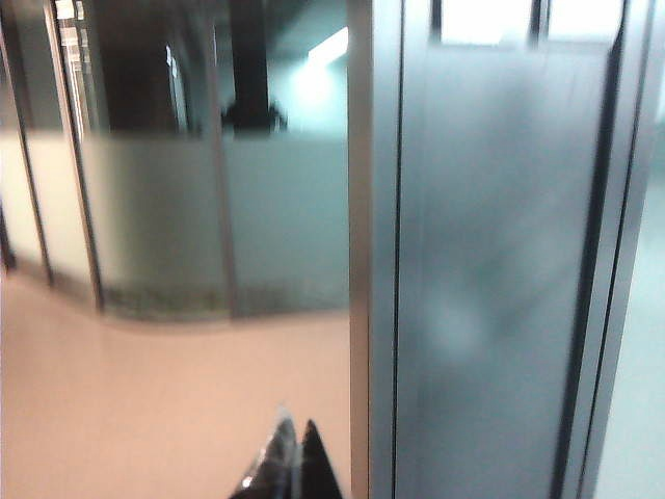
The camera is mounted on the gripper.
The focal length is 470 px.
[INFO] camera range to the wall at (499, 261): 495 mm.
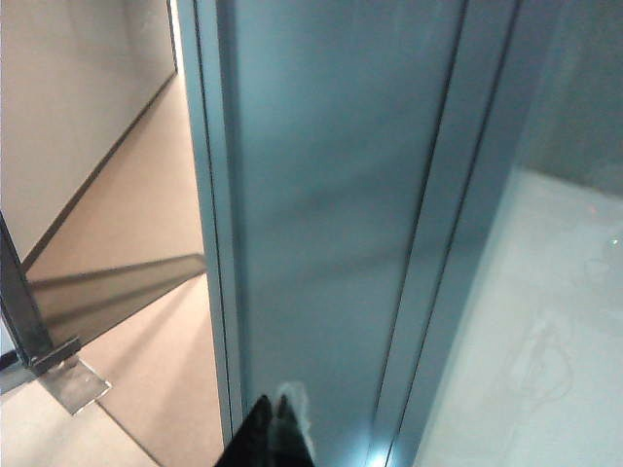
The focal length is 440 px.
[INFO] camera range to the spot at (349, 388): 503 mm.
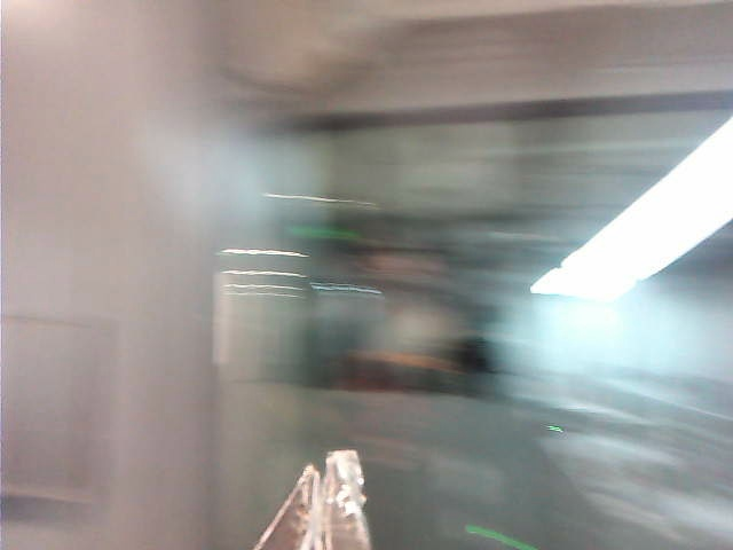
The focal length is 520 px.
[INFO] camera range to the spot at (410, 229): 2817 mm.
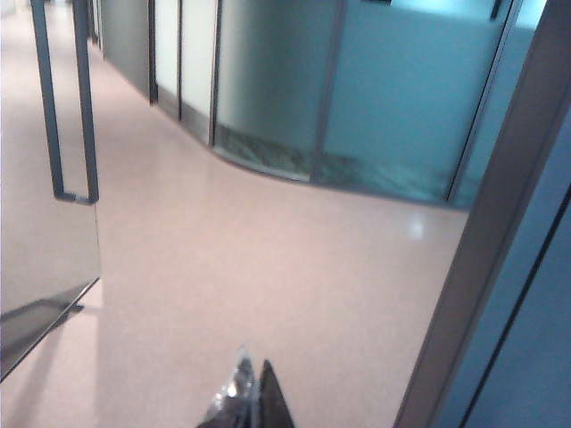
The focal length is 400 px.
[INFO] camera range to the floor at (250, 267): 1872 mm.
